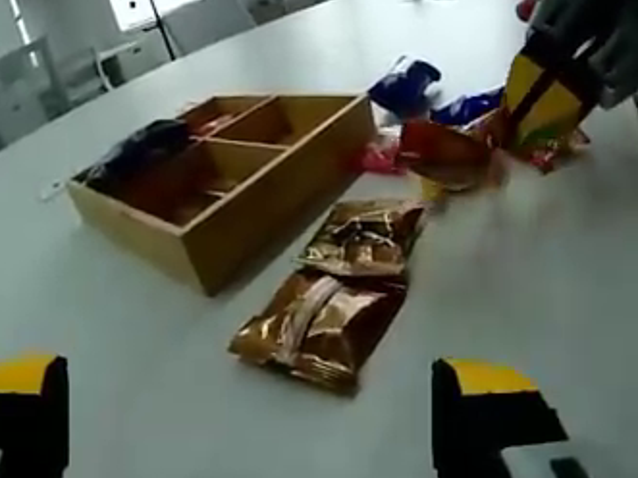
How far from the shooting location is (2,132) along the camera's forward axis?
3.147ft

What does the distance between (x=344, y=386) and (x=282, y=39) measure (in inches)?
38.38

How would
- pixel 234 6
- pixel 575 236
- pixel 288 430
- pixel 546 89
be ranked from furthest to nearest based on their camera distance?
pixel 234 6 > pixel 575 236 > pixel 546 89 > pixel 288 430

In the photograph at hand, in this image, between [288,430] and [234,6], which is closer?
[288,430]

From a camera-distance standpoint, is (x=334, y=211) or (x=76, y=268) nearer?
(x=334, y=211)

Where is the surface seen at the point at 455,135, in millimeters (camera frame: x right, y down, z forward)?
(66, -46, 179)

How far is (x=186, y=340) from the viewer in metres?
0.205

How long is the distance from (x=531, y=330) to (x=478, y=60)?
0.438 metres

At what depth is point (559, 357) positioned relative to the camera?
5.91 inches

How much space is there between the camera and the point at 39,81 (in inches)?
39.44

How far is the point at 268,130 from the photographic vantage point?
36.8 centimetres

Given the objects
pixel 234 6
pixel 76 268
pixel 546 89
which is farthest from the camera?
pixel 234 6

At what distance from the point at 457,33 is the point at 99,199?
2.137 ft

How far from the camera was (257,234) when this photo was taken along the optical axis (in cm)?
24.9

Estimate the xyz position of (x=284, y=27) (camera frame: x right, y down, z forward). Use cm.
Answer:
(-9.3, -66.5, 115.6)

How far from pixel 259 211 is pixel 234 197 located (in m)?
0.023

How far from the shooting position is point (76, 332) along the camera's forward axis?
0.219m

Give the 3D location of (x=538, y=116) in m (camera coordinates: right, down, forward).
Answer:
(0.117, -0.057, 0.181)

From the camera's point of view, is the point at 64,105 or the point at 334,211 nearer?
the point at 334,211

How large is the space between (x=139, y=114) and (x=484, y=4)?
0.884 metres

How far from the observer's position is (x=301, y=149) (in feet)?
0.869

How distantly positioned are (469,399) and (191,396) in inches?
5.29

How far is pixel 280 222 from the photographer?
0.265 metres
